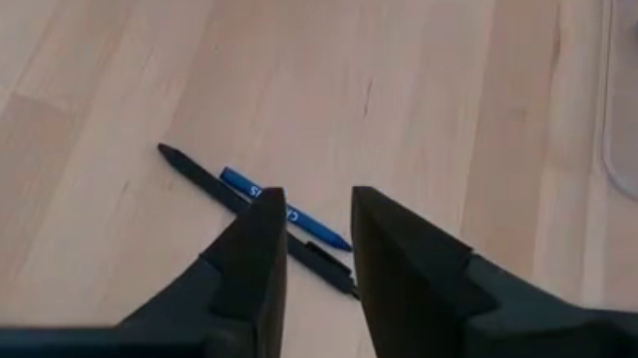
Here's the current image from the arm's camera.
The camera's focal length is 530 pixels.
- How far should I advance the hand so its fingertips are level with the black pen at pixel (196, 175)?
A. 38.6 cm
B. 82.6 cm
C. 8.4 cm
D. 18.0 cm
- D. 18.0 cm
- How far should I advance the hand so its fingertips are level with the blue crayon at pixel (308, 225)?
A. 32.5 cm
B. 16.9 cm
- B. 16.9 cm
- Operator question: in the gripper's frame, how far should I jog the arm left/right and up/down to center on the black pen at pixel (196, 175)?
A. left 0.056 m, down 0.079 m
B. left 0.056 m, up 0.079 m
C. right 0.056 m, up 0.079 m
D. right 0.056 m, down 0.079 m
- A. left 0.056 m, down 0.079 m
